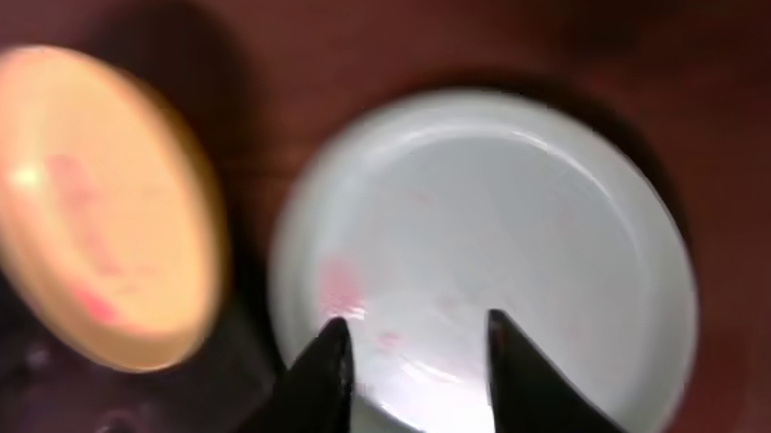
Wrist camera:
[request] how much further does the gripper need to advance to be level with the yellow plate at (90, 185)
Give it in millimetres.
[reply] 164 millimetres
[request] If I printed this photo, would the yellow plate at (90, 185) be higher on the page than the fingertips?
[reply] yes
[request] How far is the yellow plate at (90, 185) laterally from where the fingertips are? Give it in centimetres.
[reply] left: 18 centimetres
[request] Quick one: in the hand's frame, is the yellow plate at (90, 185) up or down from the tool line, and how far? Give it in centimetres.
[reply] down: 4 centimetres
